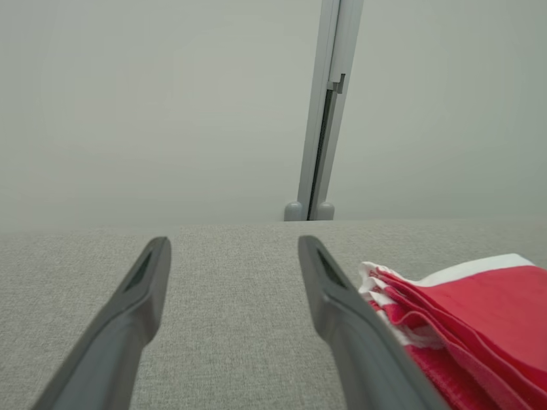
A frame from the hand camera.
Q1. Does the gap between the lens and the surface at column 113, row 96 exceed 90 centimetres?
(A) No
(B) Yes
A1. A

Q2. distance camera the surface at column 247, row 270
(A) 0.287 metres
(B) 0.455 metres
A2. A

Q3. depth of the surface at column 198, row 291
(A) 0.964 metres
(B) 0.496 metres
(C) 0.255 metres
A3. C

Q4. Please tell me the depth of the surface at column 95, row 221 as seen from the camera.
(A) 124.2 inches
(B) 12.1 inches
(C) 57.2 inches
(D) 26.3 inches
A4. D

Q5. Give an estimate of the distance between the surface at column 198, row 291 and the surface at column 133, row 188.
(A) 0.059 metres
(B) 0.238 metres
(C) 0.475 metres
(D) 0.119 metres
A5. C

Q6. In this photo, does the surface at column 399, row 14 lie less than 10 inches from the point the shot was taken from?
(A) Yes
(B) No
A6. B

